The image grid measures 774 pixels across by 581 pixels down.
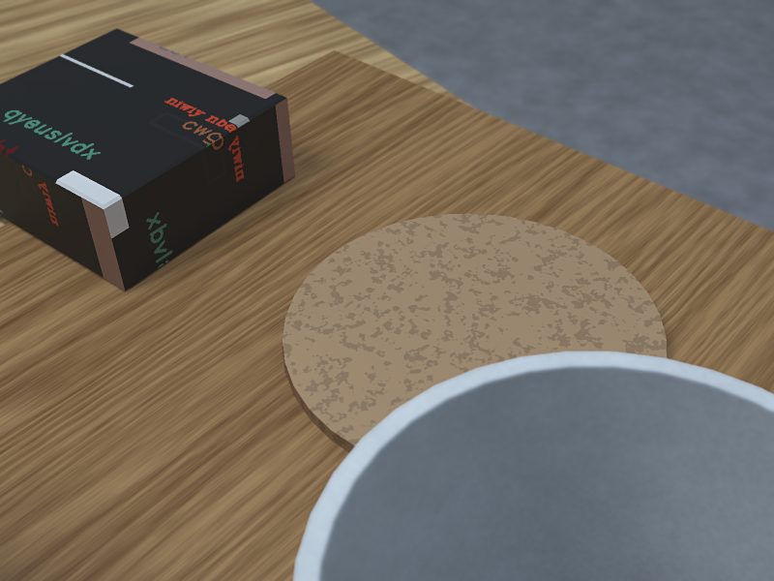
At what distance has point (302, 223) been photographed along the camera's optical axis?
1.014 ft

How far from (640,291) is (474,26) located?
195.7 centimetres

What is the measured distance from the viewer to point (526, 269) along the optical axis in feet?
0.928

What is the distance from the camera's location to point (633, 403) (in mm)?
142

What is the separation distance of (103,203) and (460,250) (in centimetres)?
10.2

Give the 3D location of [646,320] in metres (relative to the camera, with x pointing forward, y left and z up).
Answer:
(0.266, -0.070, -0.008)

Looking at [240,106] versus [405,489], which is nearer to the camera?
[405,489]

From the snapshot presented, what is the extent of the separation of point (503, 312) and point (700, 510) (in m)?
0.126

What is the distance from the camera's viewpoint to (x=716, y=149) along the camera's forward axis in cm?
175.7

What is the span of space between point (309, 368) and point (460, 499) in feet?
0.371

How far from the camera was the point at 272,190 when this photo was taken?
321 millimetres

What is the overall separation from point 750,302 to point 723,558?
0.467ft

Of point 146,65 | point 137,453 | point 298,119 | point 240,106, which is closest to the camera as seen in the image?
point 137,453

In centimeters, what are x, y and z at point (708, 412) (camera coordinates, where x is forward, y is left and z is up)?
(13.9, -4.5, -1.7)

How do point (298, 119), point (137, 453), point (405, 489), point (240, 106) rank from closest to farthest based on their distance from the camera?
point (405, 489) → point (137, 453) → point (240, 106) → point (298, 119)

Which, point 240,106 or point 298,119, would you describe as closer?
point 240,106

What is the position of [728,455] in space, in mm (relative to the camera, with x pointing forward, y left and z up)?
(140, -48, -23)

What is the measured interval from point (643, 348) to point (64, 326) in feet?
0.519

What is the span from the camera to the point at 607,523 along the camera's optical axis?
0.156m

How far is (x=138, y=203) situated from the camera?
276 millimetres

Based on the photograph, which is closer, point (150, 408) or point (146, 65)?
point (150, 408)

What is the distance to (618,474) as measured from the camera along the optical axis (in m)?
0.150

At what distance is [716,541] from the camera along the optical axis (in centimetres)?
14.8
